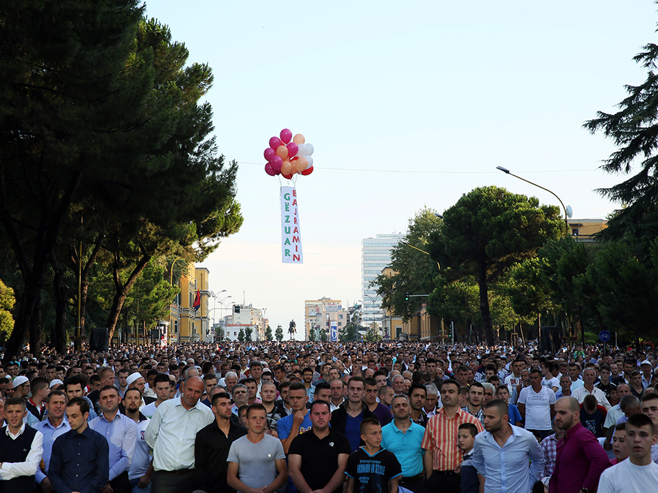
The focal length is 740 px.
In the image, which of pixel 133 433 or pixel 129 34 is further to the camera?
pixel 129 34

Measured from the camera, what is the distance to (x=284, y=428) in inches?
301

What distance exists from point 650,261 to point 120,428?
27.5 m

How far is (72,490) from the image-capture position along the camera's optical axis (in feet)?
21.3

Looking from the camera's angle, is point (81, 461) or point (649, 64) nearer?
point (81, 461)

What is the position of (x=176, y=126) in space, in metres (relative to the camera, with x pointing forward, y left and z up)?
(24.15, 4.96, 3.91)

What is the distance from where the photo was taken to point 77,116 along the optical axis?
1991 cm

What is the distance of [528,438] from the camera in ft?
20.1

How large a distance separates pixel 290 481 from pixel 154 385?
295 cm

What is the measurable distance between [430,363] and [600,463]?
318 inches

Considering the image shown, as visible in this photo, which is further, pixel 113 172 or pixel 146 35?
pixel 146 35

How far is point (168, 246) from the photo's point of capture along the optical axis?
120 ft

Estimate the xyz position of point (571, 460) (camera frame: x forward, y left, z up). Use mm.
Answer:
(5683, -1860, -1644)

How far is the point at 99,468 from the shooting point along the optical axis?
662 cm

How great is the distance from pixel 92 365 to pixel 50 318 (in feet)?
123

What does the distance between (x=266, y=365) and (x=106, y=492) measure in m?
9.59

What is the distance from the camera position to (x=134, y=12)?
21.0 meters

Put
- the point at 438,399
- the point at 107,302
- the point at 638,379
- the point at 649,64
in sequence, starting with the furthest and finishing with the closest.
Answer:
the point at 107,302, the point at 649,64, the point at 638,379, the point at 438,399

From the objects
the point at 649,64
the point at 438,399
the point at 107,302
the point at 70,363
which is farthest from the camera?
the point at 107,302

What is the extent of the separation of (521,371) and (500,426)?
25.6 ft

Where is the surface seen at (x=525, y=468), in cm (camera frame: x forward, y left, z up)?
(606, -161, -182)

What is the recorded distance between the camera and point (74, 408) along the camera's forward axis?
6.69 metres

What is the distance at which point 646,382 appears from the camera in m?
14.2
